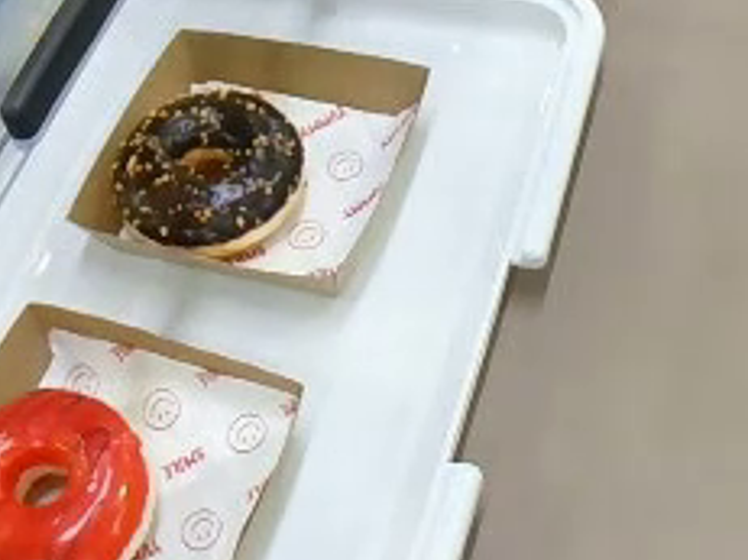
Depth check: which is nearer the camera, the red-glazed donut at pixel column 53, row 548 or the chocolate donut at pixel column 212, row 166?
The red-glazed donut.
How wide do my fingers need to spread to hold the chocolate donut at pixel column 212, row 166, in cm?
Around 8.9 centimetres.
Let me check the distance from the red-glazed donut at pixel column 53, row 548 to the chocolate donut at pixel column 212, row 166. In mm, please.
Around 198 millimetres.
